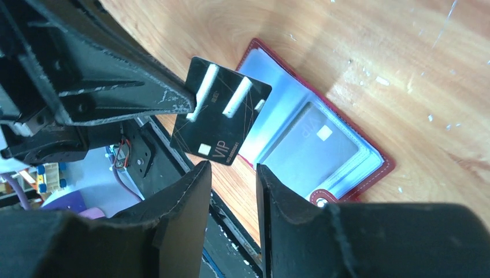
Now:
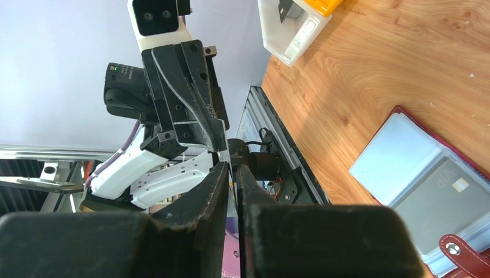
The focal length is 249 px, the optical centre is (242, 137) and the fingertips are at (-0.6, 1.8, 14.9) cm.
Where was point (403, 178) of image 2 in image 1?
[268, 129]
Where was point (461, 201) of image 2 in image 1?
[326, 149]
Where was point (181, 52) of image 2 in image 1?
out of view
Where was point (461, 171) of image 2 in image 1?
[325, 117]
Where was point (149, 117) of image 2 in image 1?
out of view
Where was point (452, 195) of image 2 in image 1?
[317, 143]
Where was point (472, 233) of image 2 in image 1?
[335, 181]
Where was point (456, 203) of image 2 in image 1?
[321, 151]
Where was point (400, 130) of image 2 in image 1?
[260, 70]
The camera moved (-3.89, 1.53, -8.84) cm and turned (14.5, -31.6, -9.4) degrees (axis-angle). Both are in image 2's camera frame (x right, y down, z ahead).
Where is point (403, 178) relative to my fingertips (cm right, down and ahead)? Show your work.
Match in image 1: (268, 129)
Lens distortion: small
With the camera's turn undone = (268, 129) rotated by (-14.5, 31.6, 9.4) degrees = (432, 220)
Shift in y = 220 − 178 = 42 px
Pixels from centre = 220 − 137 = 83 px
Depth = (focal length × move down − pixels from centre × move ahead) ÷ shift = (249 × 1.53 − 83 × (-8.84)) ÷ 42 = (380.97 − (-733.72)) ÷ 42 = 1114.69 ÷ 42 = 26.5 cm
Right of the camera ≈ 17.4 cm
Down from the camera ≈ 4.5 cm
From the fingertips = (right, down, depth) − fingertips = (17.4, 4.5, 26.5) − (-0.6, 1.8, 14.9) = (18.0, 2.7, 11.6) cm
Between the fingers? no
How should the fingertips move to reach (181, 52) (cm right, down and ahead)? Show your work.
Match in image 1: out of view, so can't triangulate
Depth by eye ≈ 24.4 cm
Right of the camera = (x − centre x) × depth ÷ focal length = (181 − 242) × 24.4 ÷ 249 = -6.0 cm
Down from the camera = (y − centre y) × depth ÷ focal length = (52 − 137) × 24.4 ÷ 249 = -8.3 cm
From the fingertips = (right, down, depth) − fingertips = (-6.0, -8.3, 24.4) − (-0.6, 1.8, 14.9) = (-5.4, -10.1, 9.5) cm
Between the fingers? no
